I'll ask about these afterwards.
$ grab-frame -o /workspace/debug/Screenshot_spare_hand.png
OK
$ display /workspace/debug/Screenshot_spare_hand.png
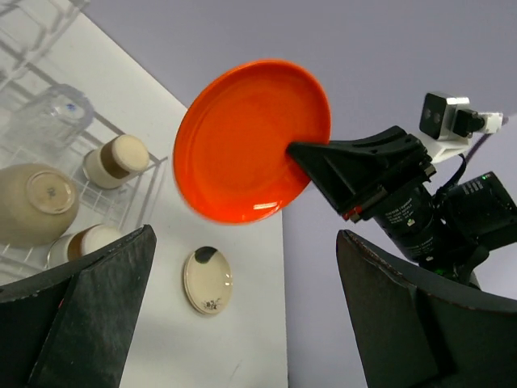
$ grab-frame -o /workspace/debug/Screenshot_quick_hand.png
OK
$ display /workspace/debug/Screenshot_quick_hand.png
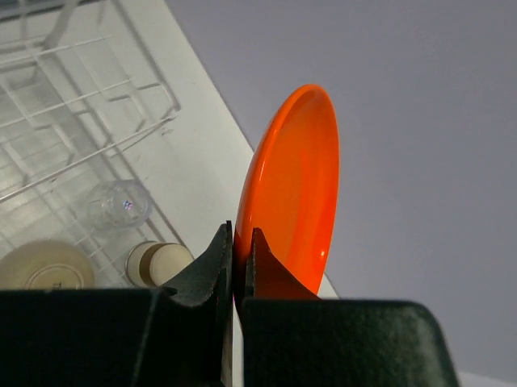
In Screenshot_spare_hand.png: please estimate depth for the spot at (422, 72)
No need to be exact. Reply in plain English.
Looking through the camera, the spot at (422, 72) is about 787 millimetres away.

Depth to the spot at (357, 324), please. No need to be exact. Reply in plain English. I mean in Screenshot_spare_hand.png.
Measured from the camera, the spot at (357, 324) is 117 millimetres away.

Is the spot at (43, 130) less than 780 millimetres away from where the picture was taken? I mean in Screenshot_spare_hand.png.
Yes.

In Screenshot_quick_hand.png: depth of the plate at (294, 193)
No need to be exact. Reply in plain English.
Judging by eye, the plate at (294, 193) is 216 millimetres from the camera.

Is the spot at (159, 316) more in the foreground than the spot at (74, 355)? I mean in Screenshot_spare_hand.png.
No.

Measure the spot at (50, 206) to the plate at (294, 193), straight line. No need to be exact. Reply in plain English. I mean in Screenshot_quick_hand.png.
Going straight from the spot at (50, 206) to the plate at (294, 193) covers 416 millimetres.

